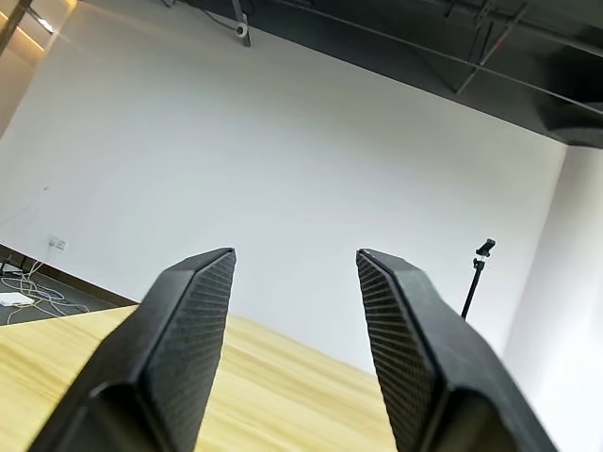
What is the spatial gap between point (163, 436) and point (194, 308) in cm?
2.6

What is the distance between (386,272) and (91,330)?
0.54 m

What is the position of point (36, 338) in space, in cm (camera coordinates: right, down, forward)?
(-35.8, 12.9, 37.8)

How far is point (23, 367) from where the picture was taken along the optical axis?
0.31 metres

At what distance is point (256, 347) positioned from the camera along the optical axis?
0.69 metres

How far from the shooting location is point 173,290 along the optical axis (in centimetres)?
6.9

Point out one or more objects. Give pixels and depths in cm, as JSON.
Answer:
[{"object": "tripod stand", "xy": [479, 267], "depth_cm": 96.4}]

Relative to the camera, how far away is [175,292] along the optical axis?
68 millimetres

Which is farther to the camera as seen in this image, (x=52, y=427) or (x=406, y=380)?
(x=406, y=380)

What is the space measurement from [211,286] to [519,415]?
0.234 feet

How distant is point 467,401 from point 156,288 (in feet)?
0.23

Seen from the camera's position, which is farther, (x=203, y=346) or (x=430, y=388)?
(x=203, y=346)

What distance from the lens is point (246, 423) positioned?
0.38 meters

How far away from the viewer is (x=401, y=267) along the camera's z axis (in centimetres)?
7.6

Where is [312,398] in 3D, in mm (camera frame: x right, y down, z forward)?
(16, 290, 529)

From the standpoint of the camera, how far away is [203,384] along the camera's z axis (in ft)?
0.25

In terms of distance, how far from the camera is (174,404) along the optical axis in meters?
0.06
